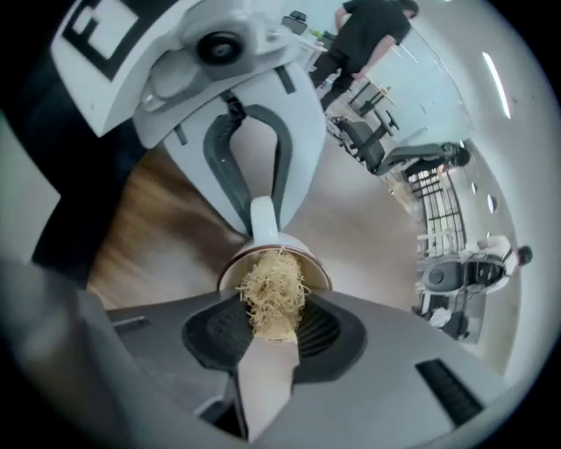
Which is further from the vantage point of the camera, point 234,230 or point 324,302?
point 234,230

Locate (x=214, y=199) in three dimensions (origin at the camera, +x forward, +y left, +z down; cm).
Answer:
(9.6, 5.0, -1.6)

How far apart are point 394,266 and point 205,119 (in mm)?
469

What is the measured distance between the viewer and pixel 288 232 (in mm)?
200

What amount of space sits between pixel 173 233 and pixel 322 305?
18.3 centimetres

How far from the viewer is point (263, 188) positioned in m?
0.20

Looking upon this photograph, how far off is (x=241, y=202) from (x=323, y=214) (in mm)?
169

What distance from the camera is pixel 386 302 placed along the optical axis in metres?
0.25

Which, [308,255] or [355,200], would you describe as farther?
[355,200]

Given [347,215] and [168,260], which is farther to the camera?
[347,215]

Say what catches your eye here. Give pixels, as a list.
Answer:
- straw-coloured scrubber (273,295)

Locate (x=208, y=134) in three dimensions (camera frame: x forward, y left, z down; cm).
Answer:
(7.0, 4.5, -5.5)

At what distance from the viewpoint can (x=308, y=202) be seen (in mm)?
224

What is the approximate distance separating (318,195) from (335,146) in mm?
160

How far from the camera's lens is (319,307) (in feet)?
0.21

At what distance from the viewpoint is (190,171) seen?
8.2cm

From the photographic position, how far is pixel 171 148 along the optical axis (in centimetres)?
6.9

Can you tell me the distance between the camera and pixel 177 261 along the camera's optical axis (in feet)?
0.46
